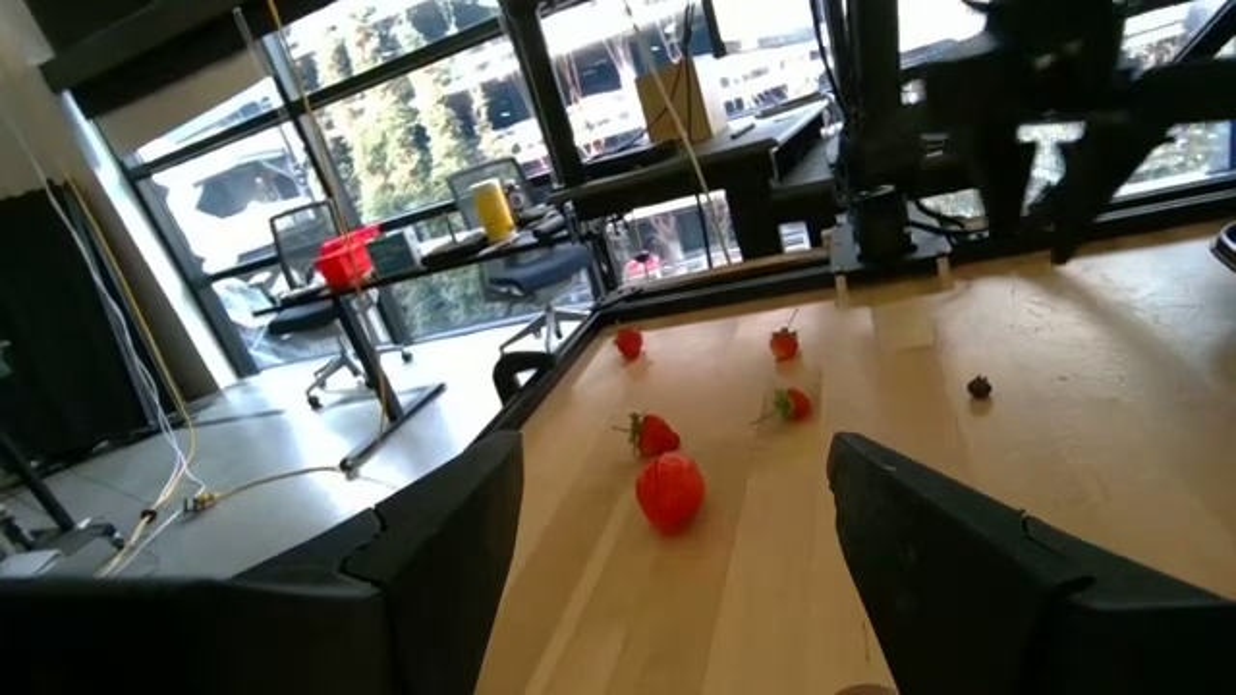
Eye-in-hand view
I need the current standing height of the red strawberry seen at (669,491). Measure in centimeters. roughly 3.8 cm
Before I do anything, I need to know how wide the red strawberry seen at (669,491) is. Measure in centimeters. roughly 4.5 cm
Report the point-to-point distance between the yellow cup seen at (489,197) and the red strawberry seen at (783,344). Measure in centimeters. roughly 171.2 cm
